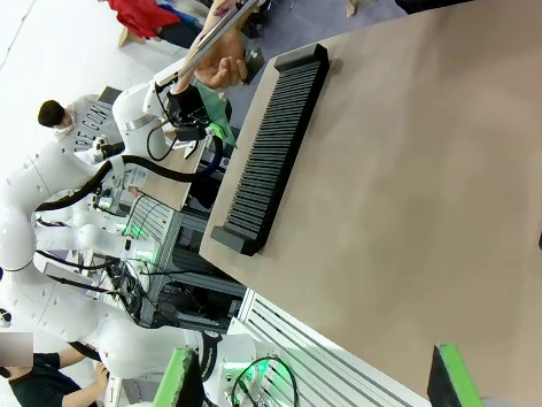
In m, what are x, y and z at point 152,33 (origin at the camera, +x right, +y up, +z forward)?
(-1.000, 1.417, 3.162)

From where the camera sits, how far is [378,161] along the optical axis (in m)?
0.650

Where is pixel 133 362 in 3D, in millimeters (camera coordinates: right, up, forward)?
(-292, -326, 788)

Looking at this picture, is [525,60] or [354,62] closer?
[525,60]

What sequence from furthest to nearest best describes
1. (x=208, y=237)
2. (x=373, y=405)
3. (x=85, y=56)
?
(x=85, y=56)
(x=208, y=237)
(x=373, y=405)

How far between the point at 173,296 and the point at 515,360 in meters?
2.324

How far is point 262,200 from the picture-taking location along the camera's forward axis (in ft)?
2.880

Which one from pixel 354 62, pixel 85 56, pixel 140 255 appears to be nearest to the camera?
pixel 354 62

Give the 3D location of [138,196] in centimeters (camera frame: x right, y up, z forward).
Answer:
(-93.7, 6.3, 282.0)

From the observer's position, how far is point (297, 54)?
3.039 ft

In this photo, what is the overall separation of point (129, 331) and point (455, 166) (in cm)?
70.8

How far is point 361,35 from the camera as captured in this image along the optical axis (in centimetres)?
81.5

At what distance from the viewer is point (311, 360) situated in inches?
33.34

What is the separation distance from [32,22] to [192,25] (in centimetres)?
223.3

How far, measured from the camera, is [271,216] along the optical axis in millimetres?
857

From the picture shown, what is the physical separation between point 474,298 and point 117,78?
494.7cm

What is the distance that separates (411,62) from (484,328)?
1.494 feet

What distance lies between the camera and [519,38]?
1.559 feet

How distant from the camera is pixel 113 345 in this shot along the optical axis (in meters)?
0.782

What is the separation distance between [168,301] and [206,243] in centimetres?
151.2

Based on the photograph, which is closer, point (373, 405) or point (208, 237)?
point (373, 405)

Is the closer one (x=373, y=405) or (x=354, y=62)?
(x=373, y=405)

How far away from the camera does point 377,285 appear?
0.567 metres
